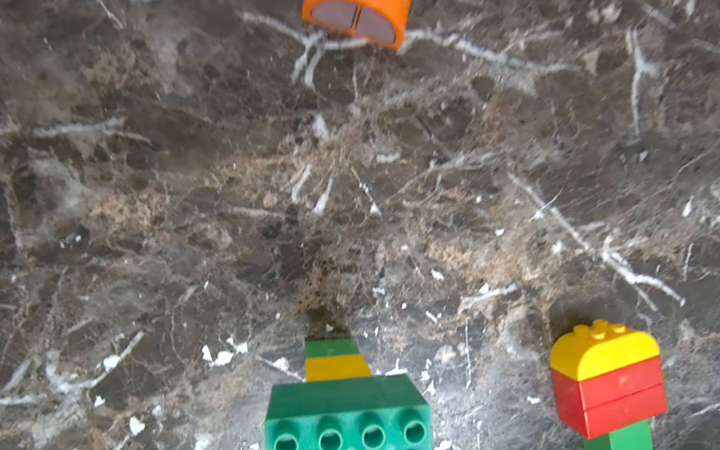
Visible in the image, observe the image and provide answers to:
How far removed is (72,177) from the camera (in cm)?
24.6

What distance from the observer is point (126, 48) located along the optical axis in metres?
0.253

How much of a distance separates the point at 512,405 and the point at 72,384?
0.930ft

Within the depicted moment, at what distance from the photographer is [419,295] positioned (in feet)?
0.900

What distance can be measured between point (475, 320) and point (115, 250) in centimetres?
23.1

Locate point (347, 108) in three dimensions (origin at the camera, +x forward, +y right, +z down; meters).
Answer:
(0.272, -0.008, -0.068)

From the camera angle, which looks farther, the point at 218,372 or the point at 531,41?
the point at 531,41

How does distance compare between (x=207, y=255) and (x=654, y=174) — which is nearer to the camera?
(x=207, y=255)

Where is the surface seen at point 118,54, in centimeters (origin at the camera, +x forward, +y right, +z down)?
(25.2, -13.8, -9.0)

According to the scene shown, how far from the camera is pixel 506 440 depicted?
11.05 inches

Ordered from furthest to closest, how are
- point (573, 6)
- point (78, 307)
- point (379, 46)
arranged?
point (573, 6) → point (379, 46) → point (78, 307)

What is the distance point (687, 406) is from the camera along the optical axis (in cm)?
30.5

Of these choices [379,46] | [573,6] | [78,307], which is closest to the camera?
[78,307]

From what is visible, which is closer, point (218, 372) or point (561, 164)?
point (218, 372)

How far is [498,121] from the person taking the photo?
28.7 centimetres

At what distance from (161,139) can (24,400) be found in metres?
0.162

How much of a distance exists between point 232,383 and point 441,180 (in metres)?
0.182

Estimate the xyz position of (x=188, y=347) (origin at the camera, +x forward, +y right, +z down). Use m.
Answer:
(0.251, -0.105, 0.071)

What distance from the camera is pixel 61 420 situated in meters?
0.239

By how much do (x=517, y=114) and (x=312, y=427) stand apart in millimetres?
237

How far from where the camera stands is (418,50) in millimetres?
281

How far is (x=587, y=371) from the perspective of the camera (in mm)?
258

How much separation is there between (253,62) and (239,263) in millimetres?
115
